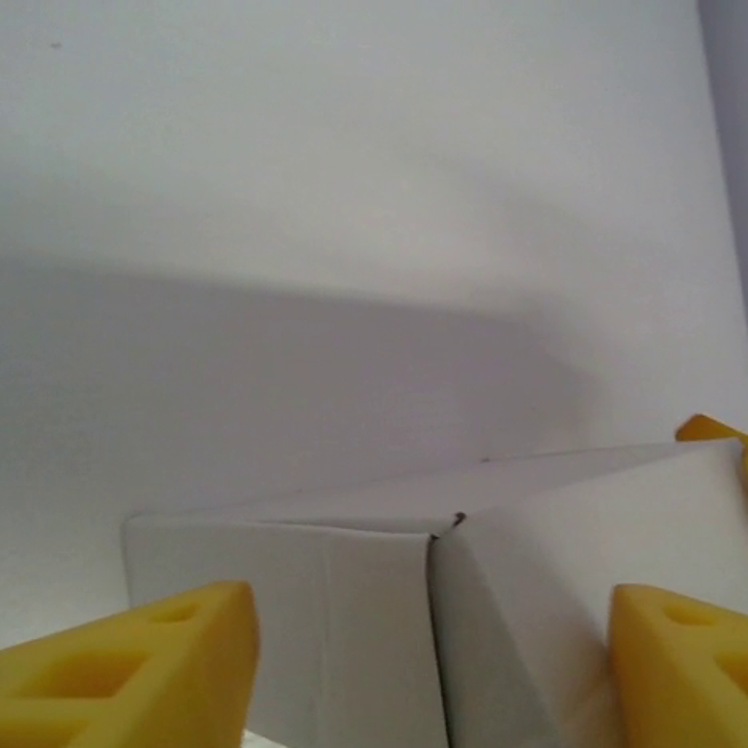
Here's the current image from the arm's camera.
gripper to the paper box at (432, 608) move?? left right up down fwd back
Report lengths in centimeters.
0.1 cm left; 0.8 cm up; 0.6 cm back
